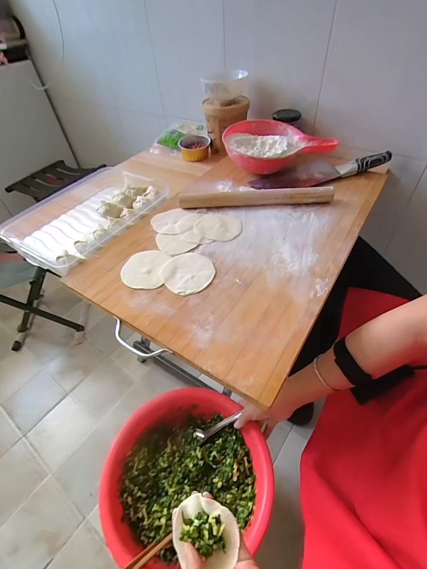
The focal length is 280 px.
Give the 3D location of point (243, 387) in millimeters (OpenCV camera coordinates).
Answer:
(31, 109, 291)

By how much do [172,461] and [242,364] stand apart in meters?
0.327

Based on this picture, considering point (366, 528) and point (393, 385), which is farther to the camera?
point (393, 385)

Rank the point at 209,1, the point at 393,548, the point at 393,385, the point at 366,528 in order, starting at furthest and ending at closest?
the point at 209,1 → the point at 393,385 → the point at 366,528 → the point at 393,548

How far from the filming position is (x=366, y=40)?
22.39 inches

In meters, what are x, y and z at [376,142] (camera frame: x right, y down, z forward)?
(0.439, -0.382, 0.739)

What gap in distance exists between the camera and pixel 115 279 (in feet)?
1.372

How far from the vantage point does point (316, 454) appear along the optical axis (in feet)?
1.463

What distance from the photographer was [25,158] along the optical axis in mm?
1229

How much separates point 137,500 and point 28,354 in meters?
0.793

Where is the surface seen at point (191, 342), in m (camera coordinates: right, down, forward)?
(-0.027, 0.071, 0.334)

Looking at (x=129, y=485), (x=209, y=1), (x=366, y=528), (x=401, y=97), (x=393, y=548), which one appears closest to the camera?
(x=393, y=548)

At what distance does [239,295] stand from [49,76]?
4.307 feet

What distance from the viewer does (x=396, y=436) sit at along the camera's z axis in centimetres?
37.6

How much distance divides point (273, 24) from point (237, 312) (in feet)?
1.805

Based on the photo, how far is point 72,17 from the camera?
2.746ft

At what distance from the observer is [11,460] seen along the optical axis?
782 millimetres

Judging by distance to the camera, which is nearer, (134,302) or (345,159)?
(134,302)

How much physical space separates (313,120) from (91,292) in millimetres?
615

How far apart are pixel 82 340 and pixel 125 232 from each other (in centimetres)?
70.4

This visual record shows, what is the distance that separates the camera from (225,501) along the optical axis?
1.547 ft

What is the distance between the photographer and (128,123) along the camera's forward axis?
40.27 inches

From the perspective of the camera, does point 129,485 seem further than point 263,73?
No
